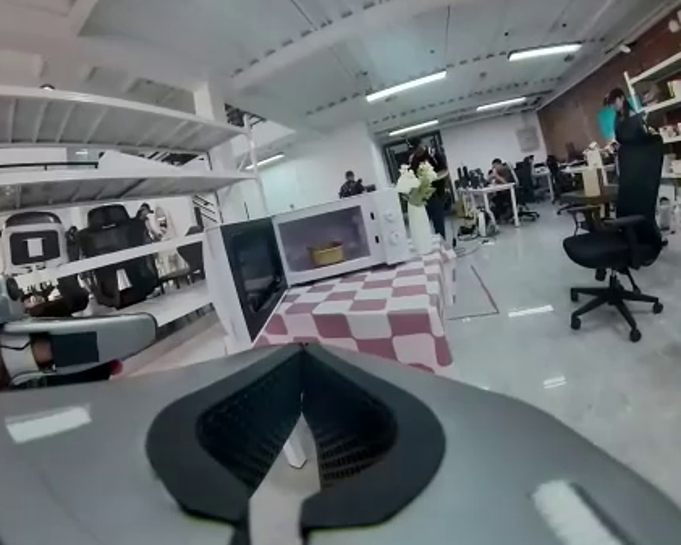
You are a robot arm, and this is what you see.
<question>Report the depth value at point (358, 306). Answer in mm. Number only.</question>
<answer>579</answer>
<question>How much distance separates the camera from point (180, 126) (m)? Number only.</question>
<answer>1.347</answer>
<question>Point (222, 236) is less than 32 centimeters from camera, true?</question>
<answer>No.</answer>
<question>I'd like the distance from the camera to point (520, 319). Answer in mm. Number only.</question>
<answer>1556</answer>
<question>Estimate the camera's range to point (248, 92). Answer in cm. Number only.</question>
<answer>258.0</answer>
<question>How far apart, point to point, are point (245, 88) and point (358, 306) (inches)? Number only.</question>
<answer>122.7</answer>
